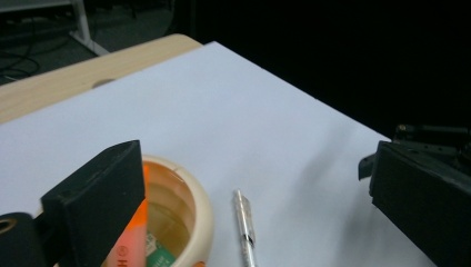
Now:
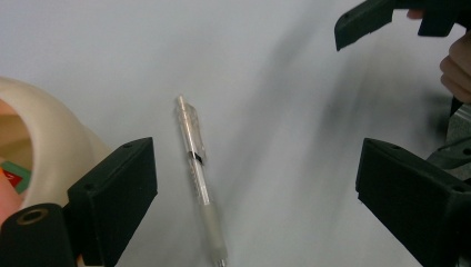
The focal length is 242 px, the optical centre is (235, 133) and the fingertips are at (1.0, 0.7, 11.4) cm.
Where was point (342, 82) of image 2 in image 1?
[358, 203]
